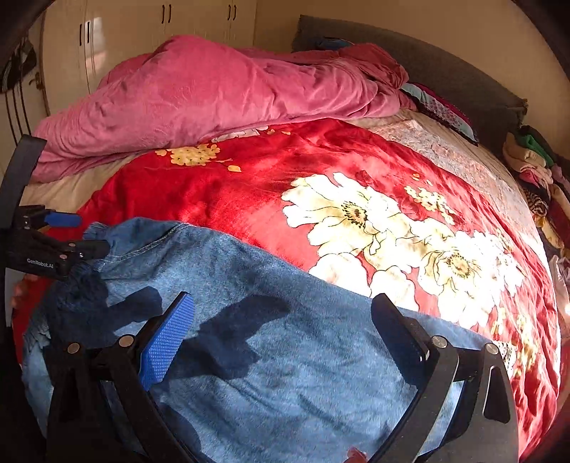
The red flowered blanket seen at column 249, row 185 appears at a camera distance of 234mm.
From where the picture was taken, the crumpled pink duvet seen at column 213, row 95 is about 296mm away.
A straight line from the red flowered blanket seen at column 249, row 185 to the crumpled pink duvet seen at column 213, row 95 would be 202mm long.
